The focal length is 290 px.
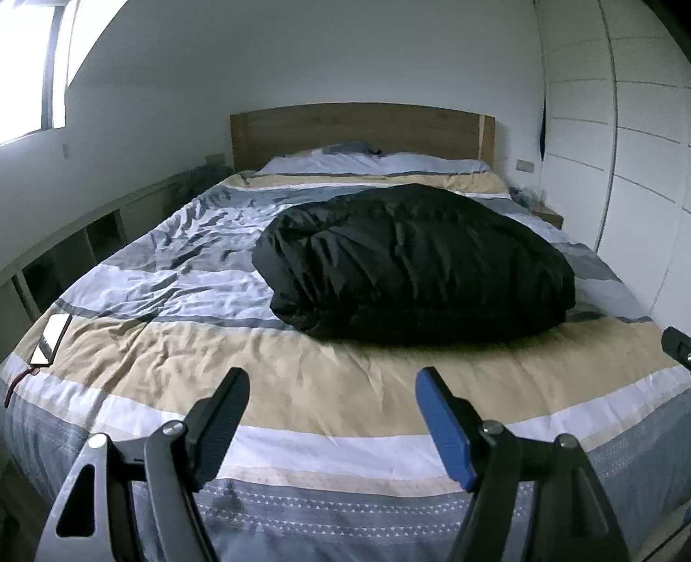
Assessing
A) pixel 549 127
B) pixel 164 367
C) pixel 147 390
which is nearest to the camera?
pixel 147 390

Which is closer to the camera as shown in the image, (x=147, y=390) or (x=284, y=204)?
(x=147, y=390)

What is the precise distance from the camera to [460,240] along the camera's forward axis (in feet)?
1.28

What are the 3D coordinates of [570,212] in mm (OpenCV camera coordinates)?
(1546, -490, 1455)

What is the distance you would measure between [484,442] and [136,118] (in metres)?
2.00

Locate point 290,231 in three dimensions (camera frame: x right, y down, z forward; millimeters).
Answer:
(-89, -81, 452)

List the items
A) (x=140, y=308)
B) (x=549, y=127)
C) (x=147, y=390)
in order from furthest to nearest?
(x=549, y=127) > (x=140, y=308) > (x=147, y=390)

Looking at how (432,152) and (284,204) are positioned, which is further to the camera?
(432,152)

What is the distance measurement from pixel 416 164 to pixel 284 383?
5.063 ft

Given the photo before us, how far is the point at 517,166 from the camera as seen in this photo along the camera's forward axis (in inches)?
69.16

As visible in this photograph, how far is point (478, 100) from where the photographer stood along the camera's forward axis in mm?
1548

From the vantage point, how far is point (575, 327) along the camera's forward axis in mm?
411

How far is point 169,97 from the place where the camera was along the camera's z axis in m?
1.35

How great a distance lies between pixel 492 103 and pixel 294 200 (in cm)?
162.5

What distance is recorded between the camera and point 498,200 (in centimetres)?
130.1

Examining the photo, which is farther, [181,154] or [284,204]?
[181,154]

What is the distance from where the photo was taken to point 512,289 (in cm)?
35.2

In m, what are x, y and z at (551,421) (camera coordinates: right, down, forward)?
(0.280, 0.182, 0.273)

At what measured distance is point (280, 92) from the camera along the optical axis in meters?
1.60

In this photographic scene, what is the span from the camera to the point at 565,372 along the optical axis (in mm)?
329

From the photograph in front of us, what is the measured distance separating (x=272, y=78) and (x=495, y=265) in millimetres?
1943

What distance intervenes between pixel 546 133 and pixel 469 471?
2.45 metres

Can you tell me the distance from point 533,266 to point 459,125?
1.73 meters
